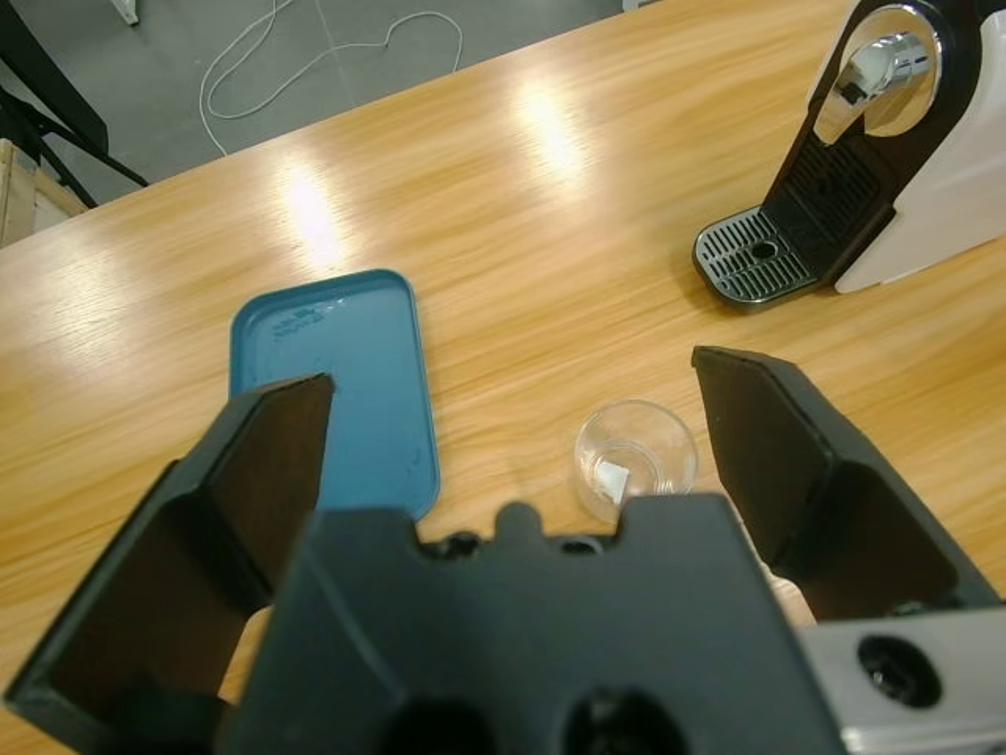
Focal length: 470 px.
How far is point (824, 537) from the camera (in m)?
0.080
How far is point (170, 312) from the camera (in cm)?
45.3
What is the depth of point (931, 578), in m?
0.060
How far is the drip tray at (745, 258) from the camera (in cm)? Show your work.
Physical size ≈ 8.2 cm
Opposite edges: (718, 222), (776, 299)
Apparent size = sqrt((776 - 718)^2 + (299 - 222)^2) = 96 px
Distance = focal length * physical size / apparent size = 470 * 8.2 / 96 = 40.1 cm
